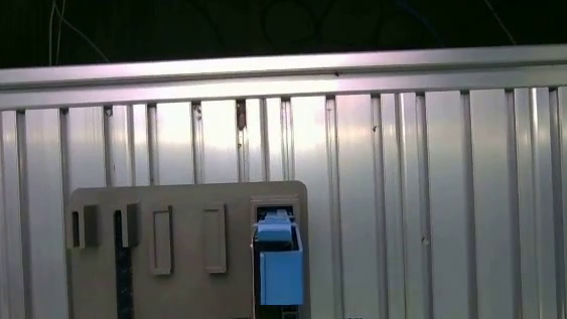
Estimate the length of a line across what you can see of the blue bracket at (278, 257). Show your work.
True size ~ 2.1 cm
Edges: (260, 259), (302, 256)
Size in pixels = sqrt((302 - 260)**2 + (259 - 256)**2) = 42 px
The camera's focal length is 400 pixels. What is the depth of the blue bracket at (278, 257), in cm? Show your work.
Depth = focal length * true size / size in pixels = 400 * 2.1 / 42 = 20.0 cm
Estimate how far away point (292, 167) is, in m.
0.355
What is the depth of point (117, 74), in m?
0.354
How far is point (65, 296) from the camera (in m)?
0.355
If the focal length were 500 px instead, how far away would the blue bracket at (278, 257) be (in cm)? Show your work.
Depth = focal length * true size / size in pixels = 500 * 2.1 / 42 = 25.0 cm
